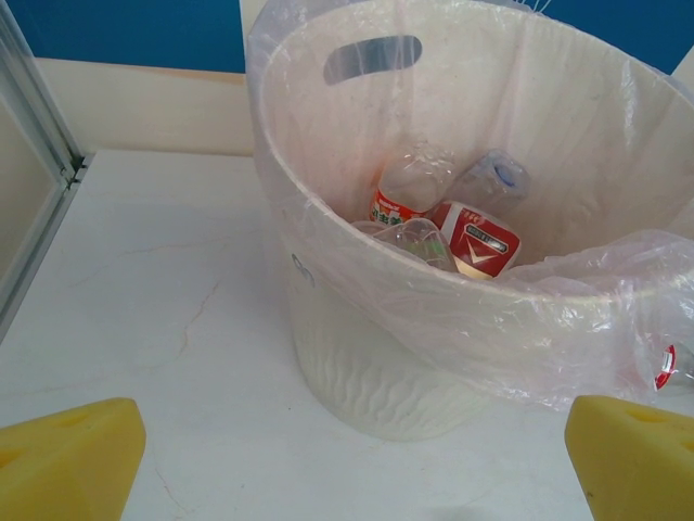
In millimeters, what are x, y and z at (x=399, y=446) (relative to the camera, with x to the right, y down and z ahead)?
(50, 179, 408)

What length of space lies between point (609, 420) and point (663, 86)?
0.918 ft

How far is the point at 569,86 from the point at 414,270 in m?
0.25

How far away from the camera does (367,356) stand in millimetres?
254

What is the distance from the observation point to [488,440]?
1.375 feet

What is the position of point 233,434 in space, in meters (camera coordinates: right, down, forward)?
(-0.107, 0.164, 0.400)

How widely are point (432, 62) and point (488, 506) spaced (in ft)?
1.28

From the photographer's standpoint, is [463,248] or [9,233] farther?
[9,233]

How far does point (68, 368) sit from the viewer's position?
422mm

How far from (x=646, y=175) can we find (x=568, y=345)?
0.18m

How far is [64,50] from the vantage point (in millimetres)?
504

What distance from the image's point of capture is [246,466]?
38.5cm

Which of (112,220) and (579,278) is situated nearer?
(579,278)

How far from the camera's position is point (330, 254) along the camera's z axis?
18.3cm

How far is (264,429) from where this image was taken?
1.328 feet

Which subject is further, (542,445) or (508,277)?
(542,445)

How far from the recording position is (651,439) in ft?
0.23

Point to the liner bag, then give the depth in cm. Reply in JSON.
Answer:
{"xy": [619, 271], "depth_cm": 17.2}
